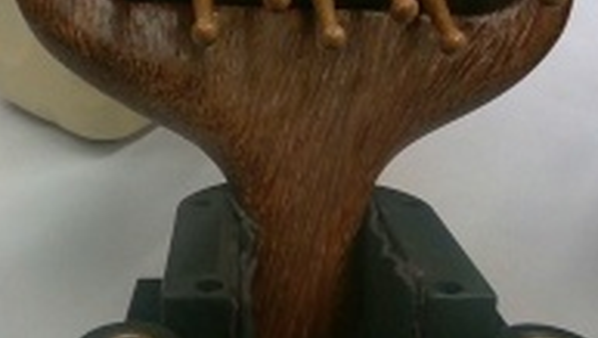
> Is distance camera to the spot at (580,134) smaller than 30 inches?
yes
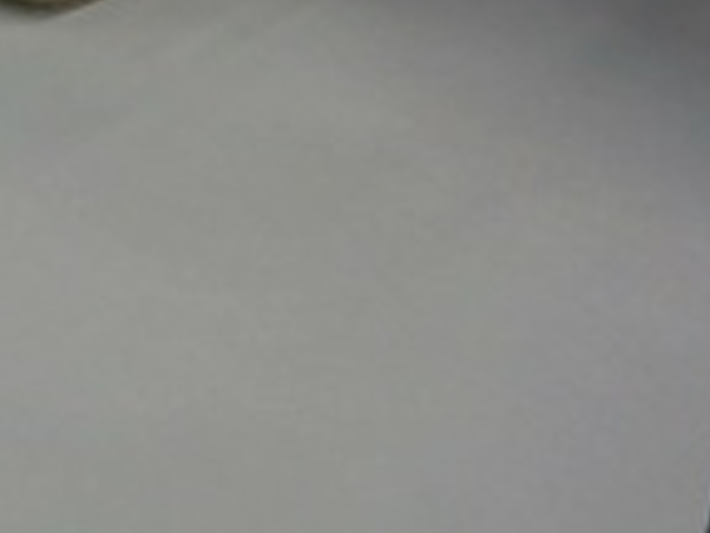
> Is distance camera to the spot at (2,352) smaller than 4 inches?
no
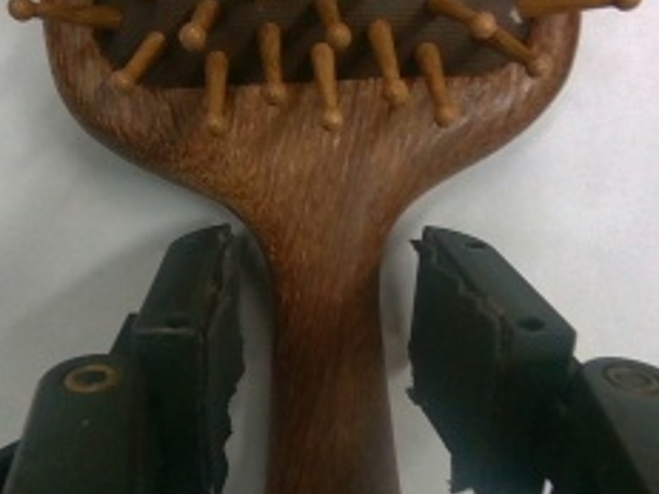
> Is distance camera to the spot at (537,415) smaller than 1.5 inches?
no
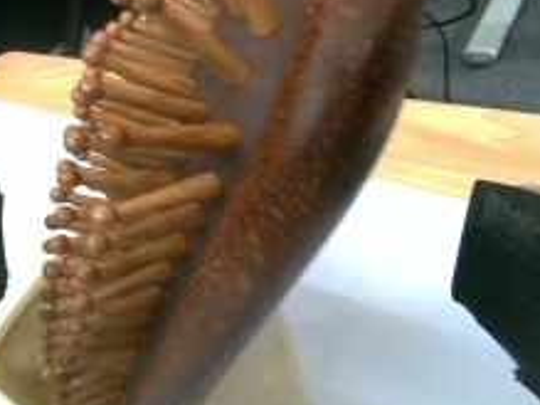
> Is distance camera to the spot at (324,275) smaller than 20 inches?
yes
